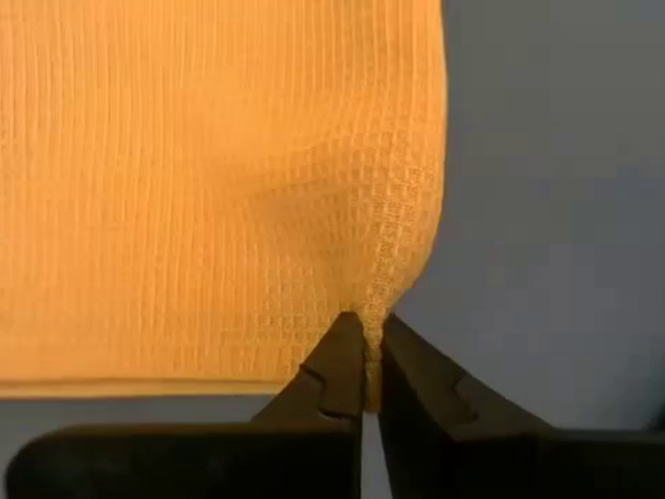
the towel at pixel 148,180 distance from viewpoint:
0.149 m.
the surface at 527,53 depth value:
0.168 m.
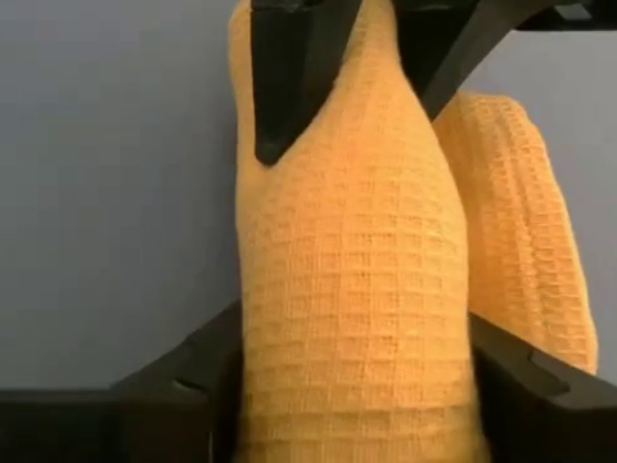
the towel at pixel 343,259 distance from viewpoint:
0.069 m.
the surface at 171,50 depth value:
0.135 m.
